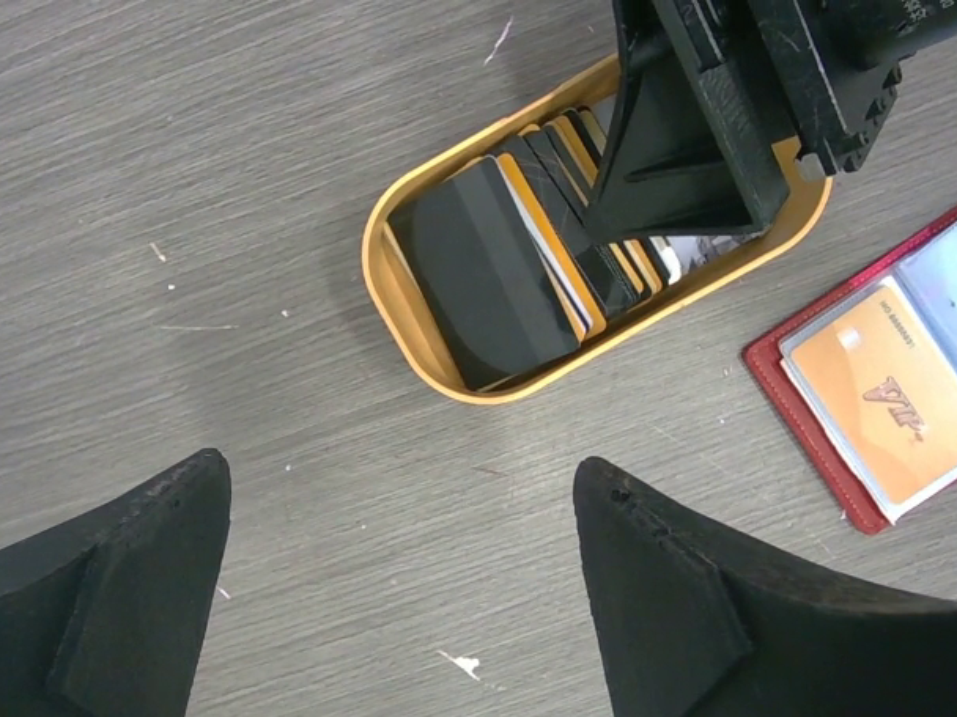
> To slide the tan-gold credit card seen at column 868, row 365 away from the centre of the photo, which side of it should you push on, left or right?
Left
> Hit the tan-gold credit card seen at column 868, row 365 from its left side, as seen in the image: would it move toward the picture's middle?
No
